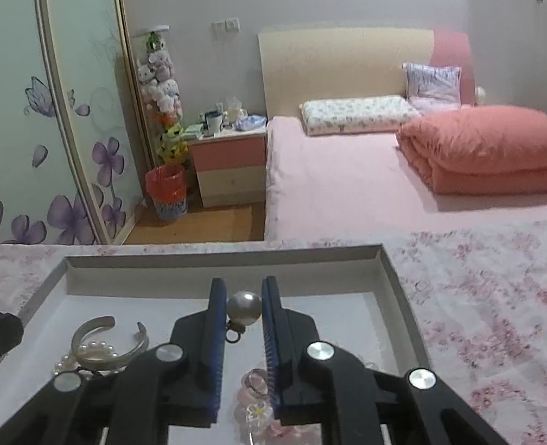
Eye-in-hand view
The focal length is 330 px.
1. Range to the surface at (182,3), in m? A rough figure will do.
1.76 m
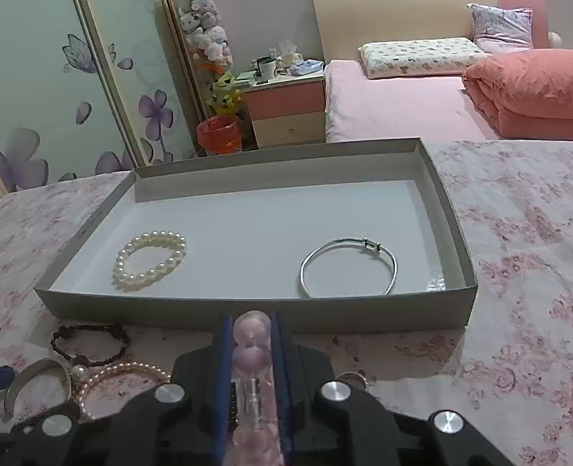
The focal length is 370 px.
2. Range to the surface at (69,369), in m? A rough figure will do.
0.22 m
